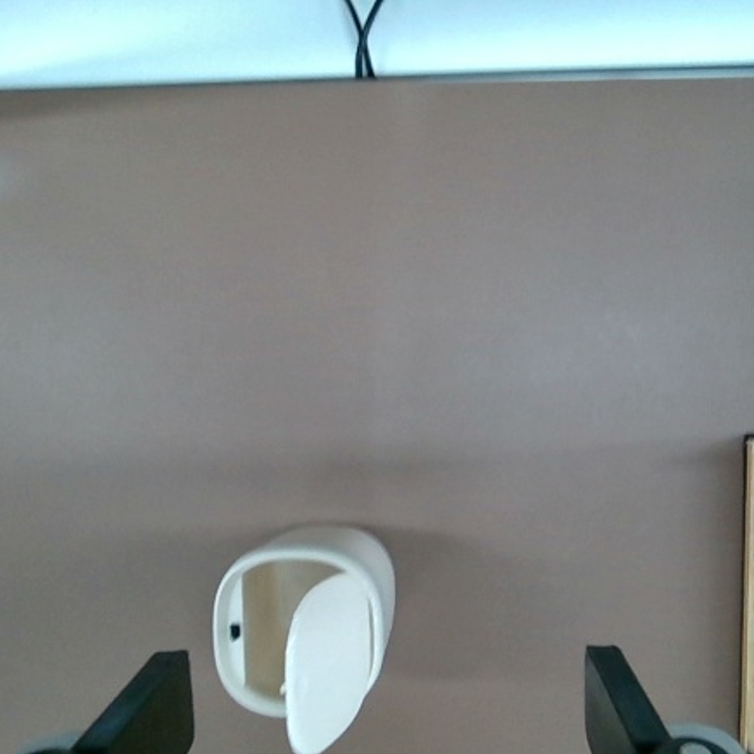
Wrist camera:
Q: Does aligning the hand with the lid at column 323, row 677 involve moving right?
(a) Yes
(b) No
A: b
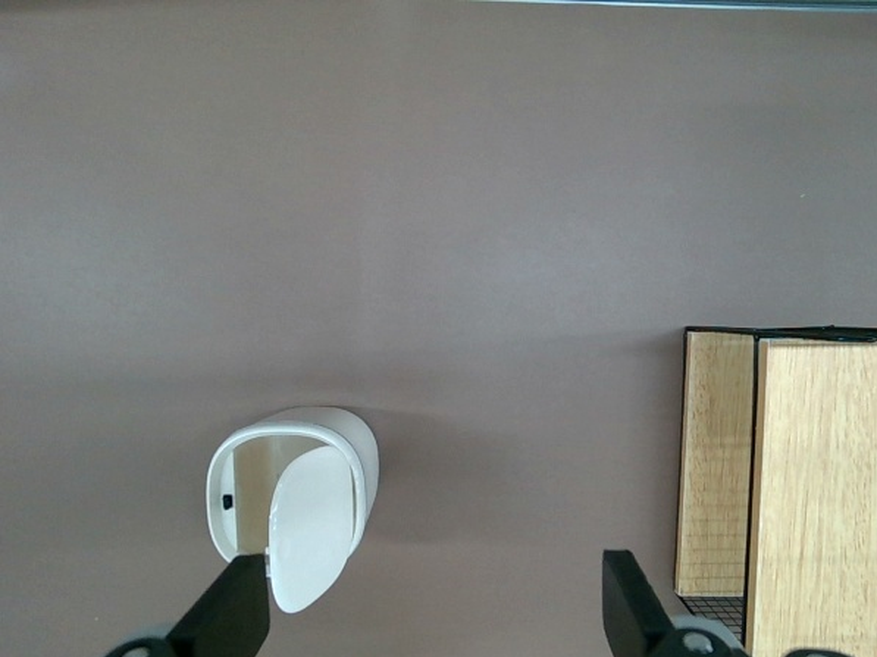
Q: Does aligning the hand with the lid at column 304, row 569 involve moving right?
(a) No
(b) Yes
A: a
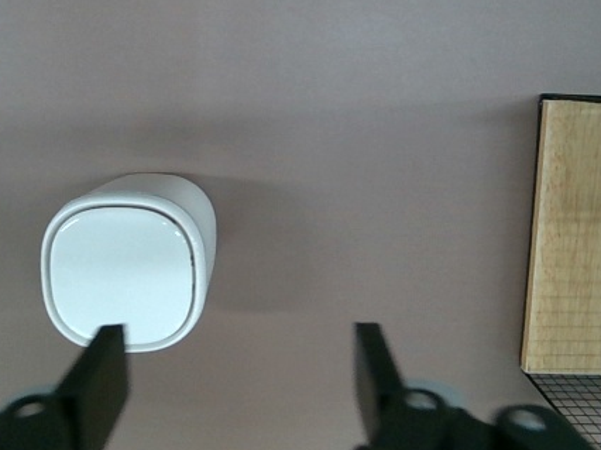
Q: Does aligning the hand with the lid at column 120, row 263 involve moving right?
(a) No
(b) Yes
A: a
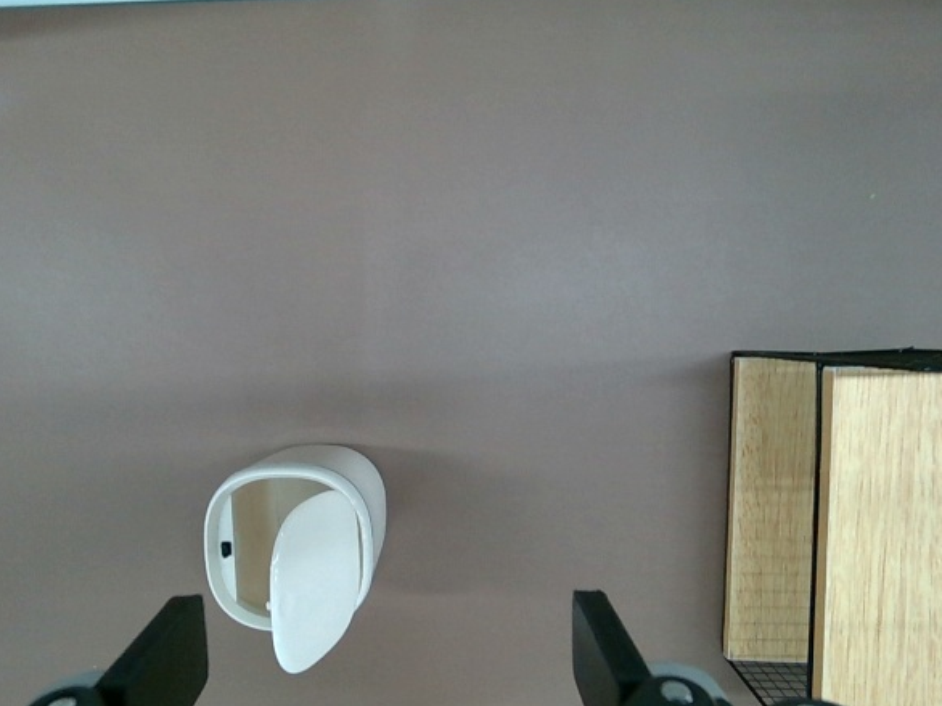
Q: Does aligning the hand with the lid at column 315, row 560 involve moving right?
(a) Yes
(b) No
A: b
